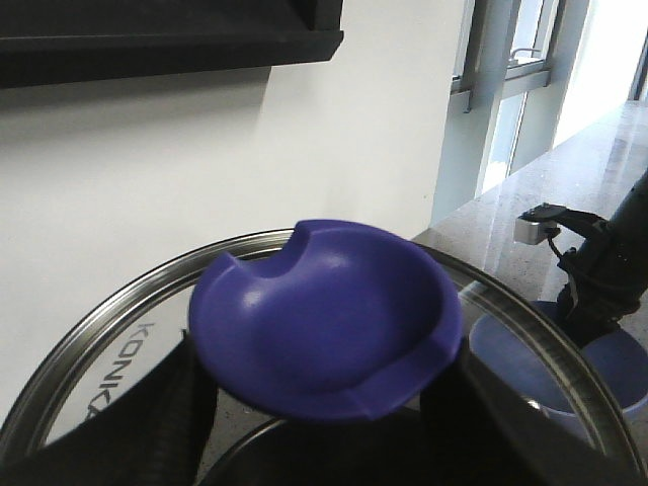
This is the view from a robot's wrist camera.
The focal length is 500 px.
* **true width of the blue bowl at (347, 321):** 0.055 m.
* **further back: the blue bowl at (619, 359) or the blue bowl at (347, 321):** The blue bowl at (619, 359).
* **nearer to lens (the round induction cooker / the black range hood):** The round induction cooker.
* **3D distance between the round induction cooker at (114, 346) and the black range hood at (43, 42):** 0.150 m.
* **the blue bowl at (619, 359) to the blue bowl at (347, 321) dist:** 0.463 m.
